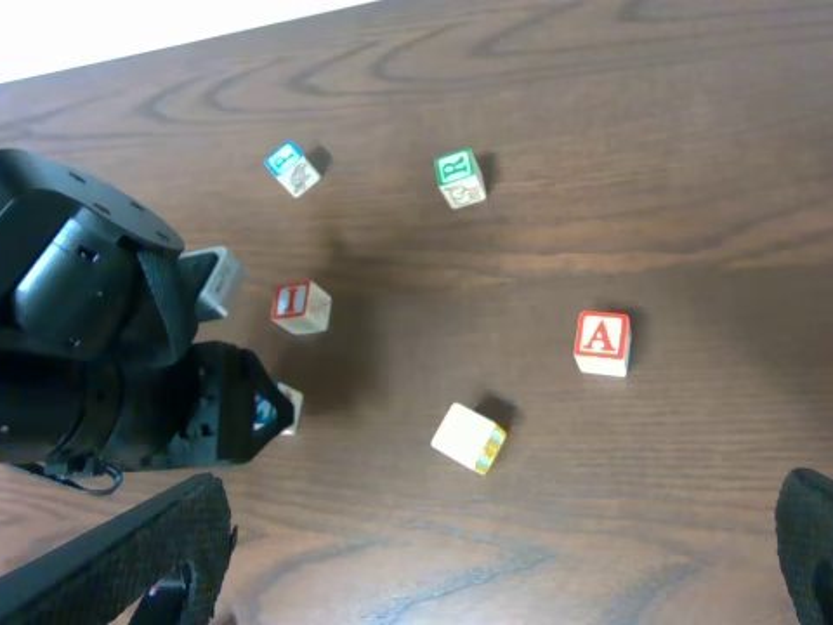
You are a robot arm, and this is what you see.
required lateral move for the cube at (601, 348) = right
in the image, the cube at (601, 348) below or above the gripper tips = above
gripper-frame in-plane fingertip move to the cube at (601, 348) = 63 millimetres to the right, 90 millimetres down
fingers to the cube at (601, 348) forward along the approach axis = 227 millimetres
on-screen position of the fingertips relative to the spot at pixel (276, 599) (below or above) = above
